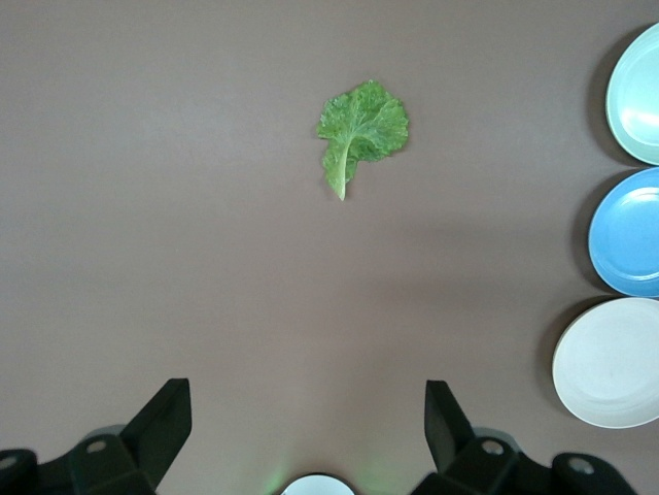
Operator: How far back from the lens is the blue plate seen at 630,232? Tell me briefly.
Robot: Depth: 60.5 cm.
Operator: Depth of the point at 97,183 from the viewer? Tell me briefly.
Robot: 62.1 cm or so.
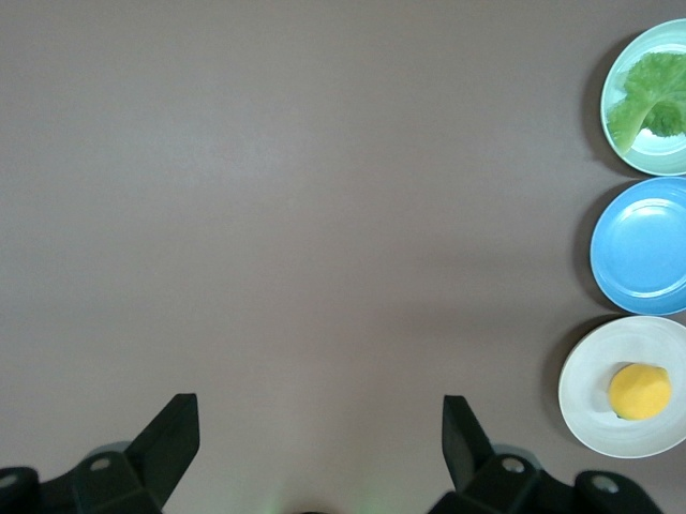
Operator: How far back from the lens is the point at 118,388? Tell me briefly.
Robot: Depth: 65.9 cm.
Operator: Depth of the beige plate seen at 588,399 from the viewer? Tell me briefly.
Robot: 63.6 cm or so.
